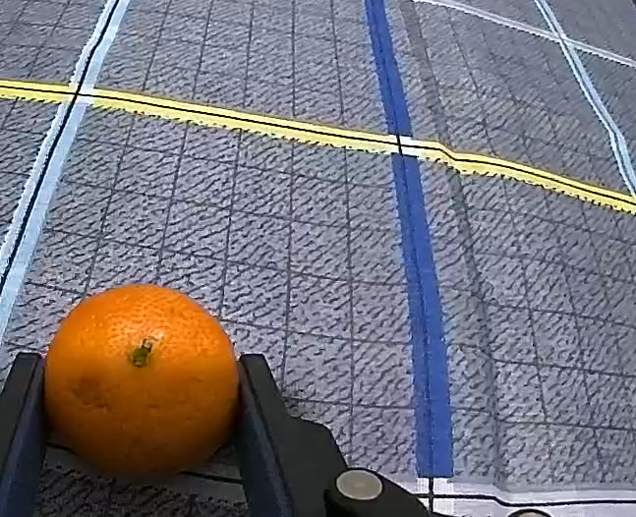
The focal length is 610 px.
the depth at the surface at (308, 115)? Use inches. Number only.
7.5
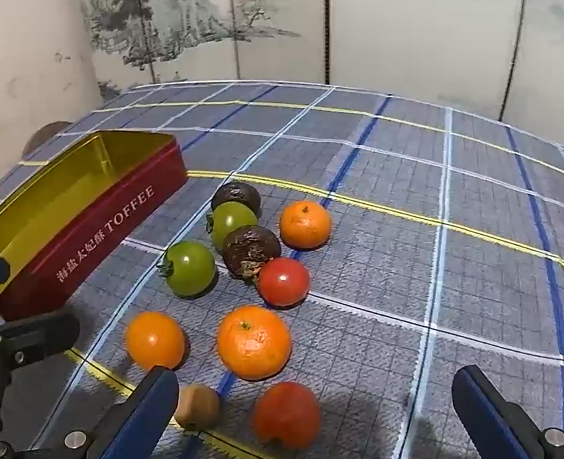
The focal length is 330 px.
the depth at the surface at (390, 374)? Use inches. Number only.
6.4
